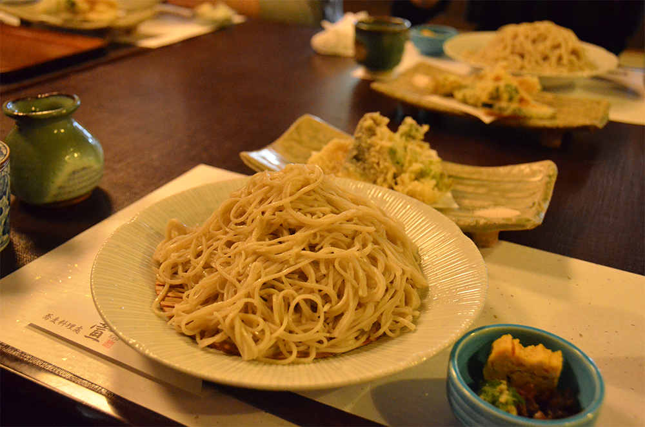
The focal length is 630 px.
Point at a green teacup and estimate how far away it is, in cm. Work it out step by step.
Position in the image: (380, 42)
Edges: (366, 68), (394, 17)
Span in the image = sqrt((394 - 366)**2 + (68 - 17)**2) = 58 px
Actual span ~ 8.1 cm
Distance = focal length * actual span / span in the image = 630 * 8.1 / 58 = 88.0 cm
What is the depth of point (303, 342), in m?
0.41
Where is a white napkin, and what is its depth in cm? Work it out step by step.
Position in the image: (337, 35)
Edges: (318, 52), (366, 12)
Span in the image = sqrt((366 - 318)**2 + (52 - 12)**2) = 62 px
Actual span ~ 10.2 cm
Distance = focal length * actual span / span in the image = 630 * 10.2 / 62 = 103.6 cm
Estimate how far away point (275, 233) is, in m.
0.45
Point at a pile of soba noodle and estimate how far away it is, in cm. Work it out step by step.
Position in the image: (289, 271)
Edges: (158, 275), (417, 267)
Span in the image = sqrt((417 - 158)**2 + (275 - 267)**2) = 259 px
Actual span ~ 17.8 cm
Distance = focal length * actual span / span in the image = 630 * 17.8 / 259 = 43.3 cm
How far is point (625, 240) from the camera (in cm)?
54.5
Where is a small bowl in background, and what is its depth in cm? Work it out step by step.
Position in the image: (431, 38)
Edges: (410, 39), (458, 33)
Span in the image = sqrt((458 - 410)**2 + (39 - 33)**2) = 48 px
Actual span ~ 8.0 cm
Distance = focal length * actual span / span in the image = 630 * 8.0 / 48 = 105.0 cm
